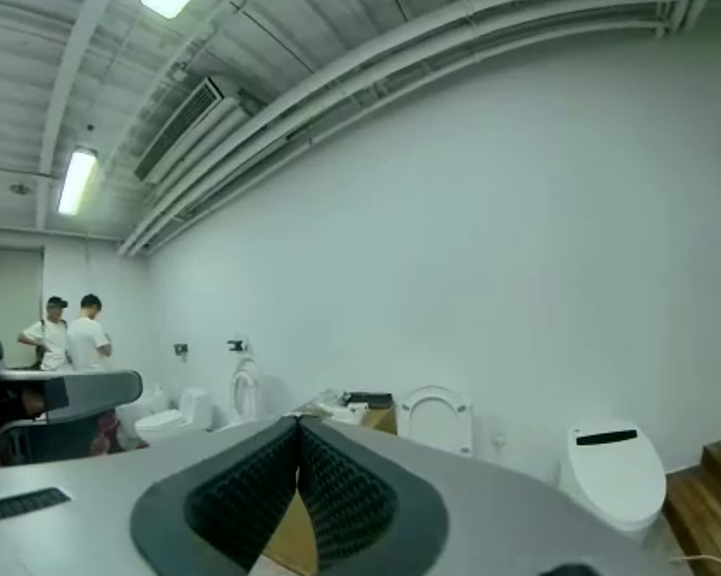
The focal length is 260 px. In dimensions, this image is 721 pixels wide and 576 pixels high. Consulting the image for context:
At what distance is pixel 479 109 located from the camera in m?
1.391

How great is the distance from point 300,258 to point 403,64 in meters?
1.453

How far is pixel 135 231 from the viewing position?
239.0cm

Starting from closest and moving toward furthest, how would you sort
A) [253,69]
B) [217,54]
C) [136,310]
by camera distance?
[217,54] → [253,69] → [136,310]

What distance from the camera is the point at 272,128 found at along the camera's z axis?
1.579 m

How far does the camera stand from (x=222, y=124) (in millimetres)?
1492

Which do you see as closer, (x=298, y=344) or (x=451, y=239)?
(x=451, y=239)

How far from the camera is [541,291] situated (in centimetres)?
126.4

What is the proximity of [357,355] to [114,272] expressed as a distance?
12.029 feet

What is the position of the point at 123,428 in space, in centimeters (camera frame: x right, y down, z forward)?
(-250.2, 161.3, 189.0)

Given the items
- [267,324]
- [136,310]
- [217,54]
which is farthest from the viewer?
[136,310]

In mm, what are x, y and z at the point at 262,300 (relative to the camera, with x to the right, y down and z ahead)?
(-811, 104, 2052)

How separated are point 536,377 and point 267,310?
186.5 cm

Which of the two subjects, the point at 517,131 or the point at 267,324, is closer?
the point at 517,131

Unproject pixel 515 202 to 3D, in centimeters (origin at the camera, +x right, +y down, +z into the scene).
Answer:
(85.2, -45.2, 132.5)

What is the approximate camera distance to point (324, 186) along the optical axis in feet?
6.043

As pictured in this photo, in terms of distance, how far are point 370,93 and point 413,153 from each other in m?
0.568

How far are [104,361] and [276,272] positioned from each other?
1.997m

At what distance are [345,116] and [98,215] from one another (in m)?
3.219

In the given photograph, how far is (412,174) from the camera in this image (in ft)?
5.159

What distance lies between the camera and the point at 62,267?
202.3cm

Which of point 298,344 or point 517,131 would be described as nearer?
point 517,131

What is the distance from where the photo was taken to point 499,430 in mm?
1291
